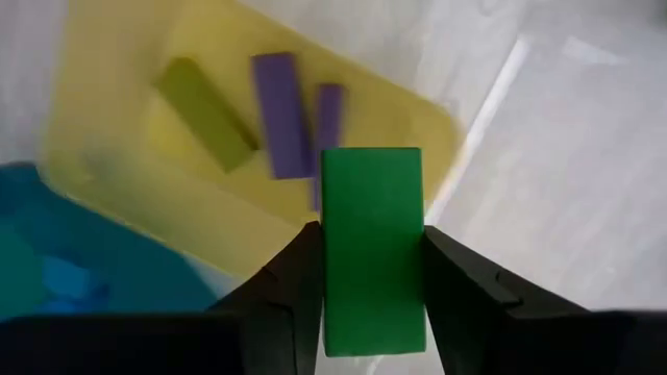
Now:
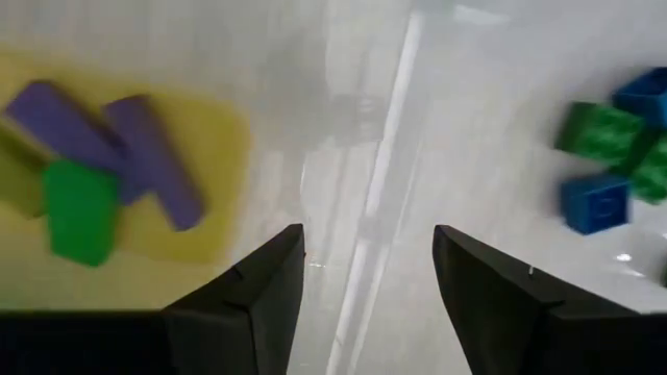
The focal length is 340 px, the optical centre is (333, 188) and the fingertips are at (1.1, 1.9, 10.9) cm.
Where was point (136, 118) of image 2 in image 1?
[336, 104]
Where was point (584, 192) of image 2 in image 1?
out of view
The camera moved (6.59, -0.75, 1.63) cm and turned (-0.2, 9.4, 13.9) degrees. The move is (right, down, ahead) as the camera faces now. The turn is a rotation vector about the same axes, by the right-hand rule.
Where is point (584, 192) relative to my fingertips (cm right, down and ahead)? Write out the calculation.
Same point in image 1: out of view, so can't triangulate
Estimated depth ≈ 21.5 cm
Right of the camera ≈ 16.1 cm
Down from the camera ≈ 0.2 cm
From the fingertips = (right, down, depth) − fingertips = (16.1, 0.2, 21.5) − (1.1, 1.9, 10.9) = (15.0, -1.7, 10.6) cm
Between the fingers? no
